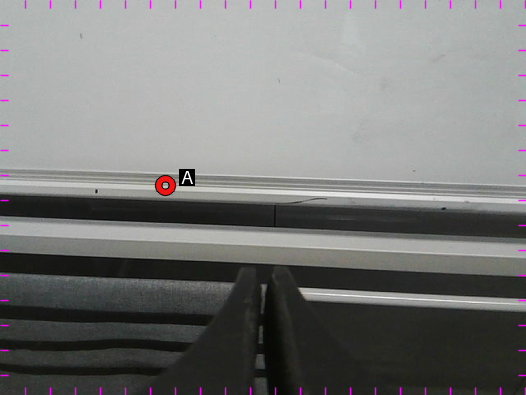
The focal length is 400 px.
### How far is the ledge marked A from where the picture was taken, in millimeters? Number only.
264

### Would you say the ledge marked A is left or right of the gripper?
left

